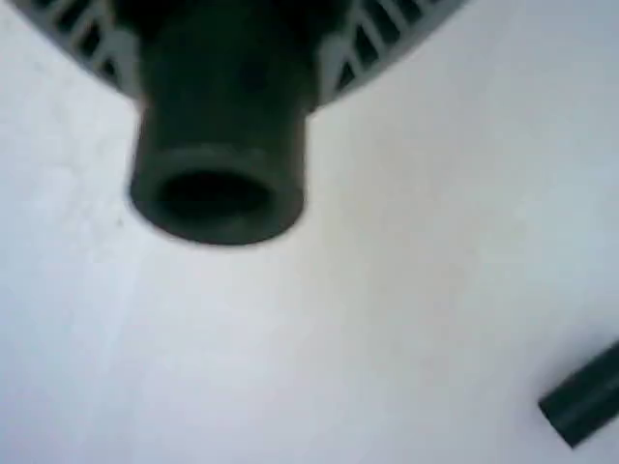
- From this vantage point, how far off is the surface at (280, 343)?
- 27.5 cm.
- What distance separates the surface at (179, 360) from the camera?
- 27.5 cm.
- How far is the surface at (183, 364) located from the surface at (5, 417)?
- 11.4 cm.
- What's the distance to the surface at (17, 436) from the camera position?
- 26.3 cm.
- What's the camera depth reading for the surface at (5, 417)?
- 26.8 cm.
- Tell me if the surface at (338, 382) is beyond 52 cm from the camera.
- No.
